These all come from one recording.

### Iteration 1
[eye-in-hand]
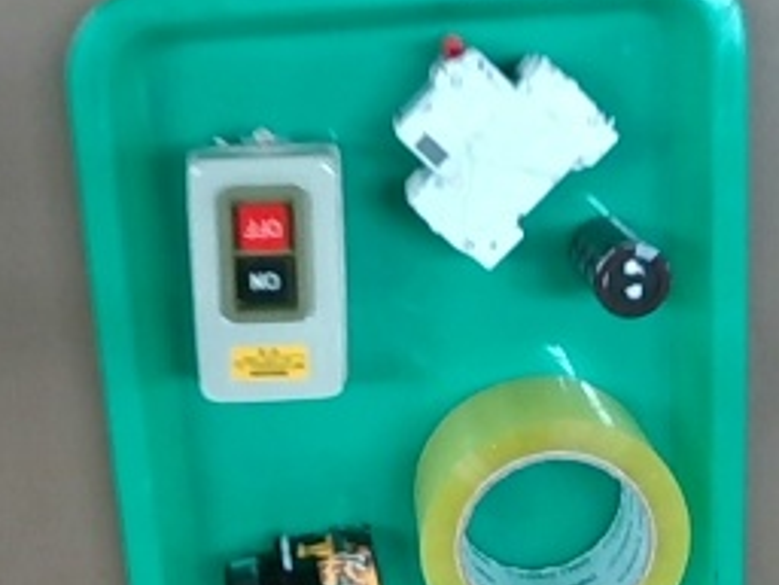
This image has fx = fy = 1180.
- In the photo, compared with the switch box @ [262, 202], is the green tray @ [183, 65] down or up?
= up
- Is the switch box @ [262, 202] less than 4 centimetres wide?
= Nope

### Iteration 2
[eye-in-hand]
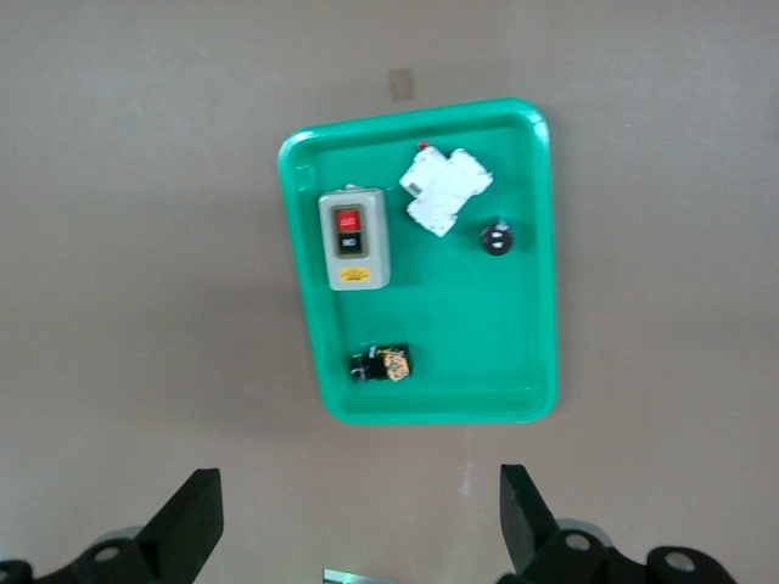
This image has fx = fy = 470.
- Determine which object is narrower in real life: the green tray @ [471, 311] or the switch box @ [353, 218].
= switch box
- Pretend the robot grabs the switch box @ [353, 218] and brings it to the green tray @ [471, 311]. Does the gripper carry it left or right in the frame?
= right
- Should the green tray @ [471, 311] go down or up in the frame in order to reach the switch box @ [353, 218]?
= up
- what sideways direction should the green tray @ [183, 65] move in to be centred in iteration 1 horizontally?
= right
